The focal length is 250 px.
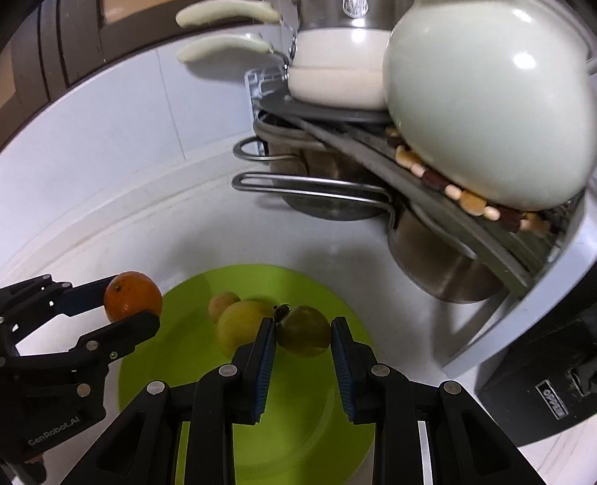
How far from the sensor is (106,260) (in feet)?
0.901

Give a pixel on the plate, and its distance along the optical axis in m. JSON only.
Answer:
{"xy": [339, 434], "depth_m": 0.125}

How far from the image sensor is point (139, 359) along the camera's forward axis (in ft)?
0.540

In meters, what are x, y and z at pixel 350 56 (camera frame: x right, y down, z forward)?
(0.045, -0.166, 0.167)

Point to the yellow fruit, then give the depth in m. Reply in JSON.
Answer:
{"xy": [240, 327], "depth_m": 0.154}

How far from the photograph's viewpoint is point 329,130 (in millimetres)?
187

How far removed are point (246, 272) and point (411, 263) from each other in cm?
15.7

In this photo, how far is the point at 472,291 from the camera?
0.600 ft

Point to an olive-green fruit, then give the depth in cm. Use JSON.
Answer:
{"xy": [304, 331], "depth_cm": 10.9}

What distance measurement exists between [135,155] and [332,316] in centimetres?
36.4

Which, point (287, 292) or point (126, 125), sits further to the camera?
point (126, 125)

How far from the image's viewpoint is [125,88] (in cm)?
23.0

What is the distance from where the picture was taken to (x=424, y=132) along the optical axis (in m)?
0.106

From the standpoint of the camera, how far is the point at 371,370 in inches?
2.91

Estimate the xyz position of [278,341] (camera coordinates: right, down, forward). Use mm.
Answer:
(-10, 49, 115)

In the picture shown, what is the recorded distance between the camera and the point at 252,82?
0.288m

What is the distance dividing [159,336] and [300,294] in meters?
0.136

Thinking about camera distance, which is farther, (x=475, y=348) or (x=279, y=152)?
(x=279, y=152)

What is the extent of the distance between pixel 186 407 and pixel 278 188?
0.658 feet

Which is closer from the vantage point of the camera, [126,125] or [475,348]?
[475,348]
